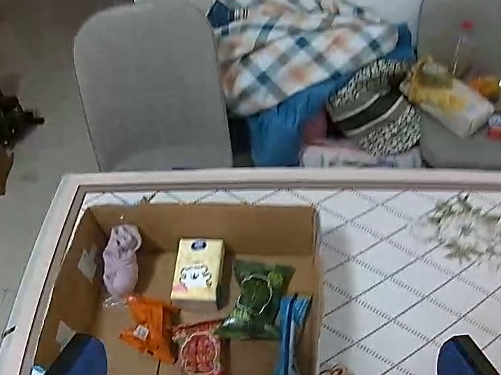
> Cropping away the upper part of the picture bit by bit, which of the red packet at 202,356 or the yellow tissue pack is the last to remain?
The red packet.
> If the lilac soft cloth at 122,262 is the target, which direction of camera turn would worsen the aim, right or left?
Right.
